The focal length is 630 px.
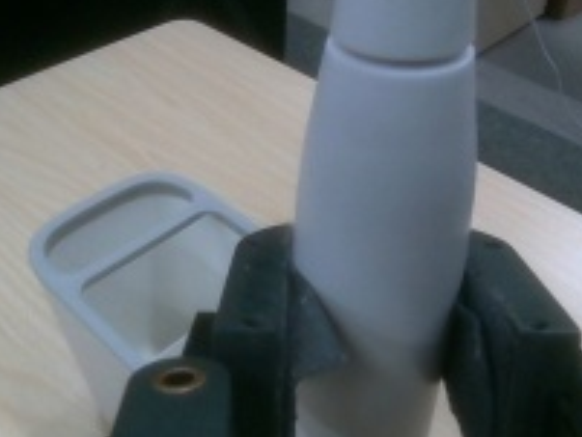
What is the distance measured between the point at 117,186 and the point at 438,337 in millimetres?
216

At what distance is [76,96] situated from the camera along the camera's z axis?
538mm

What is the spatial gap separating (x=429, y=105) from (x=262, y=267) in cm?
3.2

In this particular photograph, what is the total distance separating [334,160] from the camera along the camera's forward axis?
80 mm

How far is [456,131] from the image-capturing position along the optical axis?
0.254ft

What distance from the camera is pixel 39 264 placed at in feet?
0.798

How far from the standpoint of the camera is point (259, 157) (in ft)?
1.578

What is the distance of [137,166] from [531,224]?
28.6 centimetres

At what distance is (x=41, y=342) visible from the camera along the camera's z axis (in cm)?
35.4

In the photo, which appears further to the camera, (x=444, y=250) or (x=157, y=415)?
(x=444, y=250)

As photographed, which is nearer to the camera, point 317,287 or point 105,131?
point 317,287

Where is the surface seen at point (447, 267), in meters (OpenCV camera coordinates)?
(0.021, 0.007, 0.085)

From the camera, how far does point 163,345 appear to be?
1.118ft

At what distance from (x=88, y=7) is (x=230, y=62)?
73.1 centimetres

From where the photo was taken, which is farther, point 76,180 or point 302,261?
point 76,180

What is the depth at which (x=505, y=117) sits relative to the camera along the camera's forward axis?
66.83 inches

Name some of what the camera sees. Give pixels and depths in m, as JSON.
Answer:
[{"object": "holder", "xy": [131, 247], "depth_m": 0.253}, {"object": "toothbrush", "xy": [389, 177], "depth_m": 0.078}]

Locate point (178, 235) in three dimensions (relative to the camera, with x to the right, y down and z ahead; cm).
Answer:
(-4.8, 0.8, 27.3)
